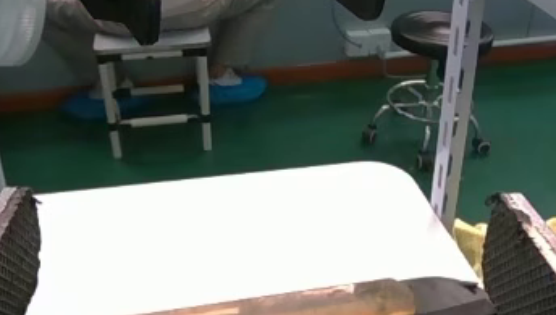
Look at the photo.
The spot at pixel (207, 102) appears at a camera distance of 2394 millimeters.
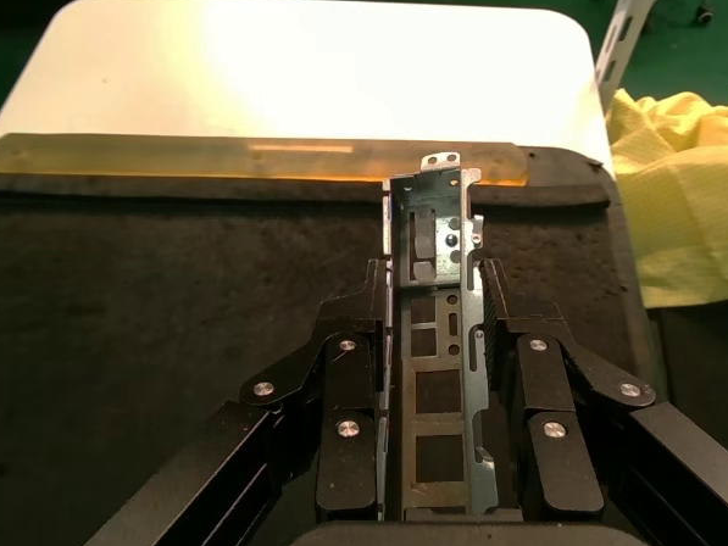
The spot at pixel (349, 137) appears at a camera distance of 493 millimeters.
